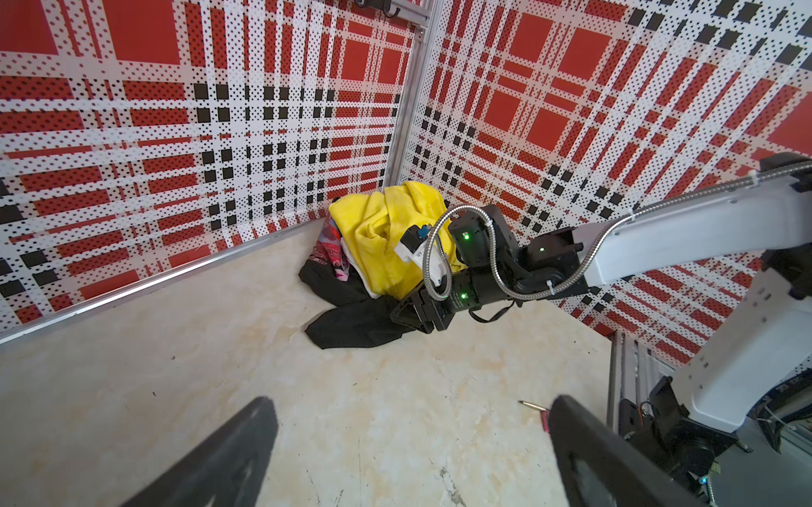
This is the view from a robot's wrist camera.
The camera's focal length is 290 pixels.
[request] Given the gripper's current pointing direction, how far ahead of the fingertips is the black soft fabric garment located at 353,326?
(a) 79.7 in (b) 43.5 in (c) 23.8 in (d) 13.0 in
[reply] (d) 13.0 in
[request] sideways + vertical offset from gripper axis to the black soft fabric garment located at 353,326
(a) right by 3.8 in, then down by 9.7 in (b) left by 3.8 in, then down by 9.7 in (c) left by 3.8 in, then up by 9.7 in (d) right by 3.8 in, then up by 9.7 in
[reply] (b) left by 3.8 in, then down by 9.7 in
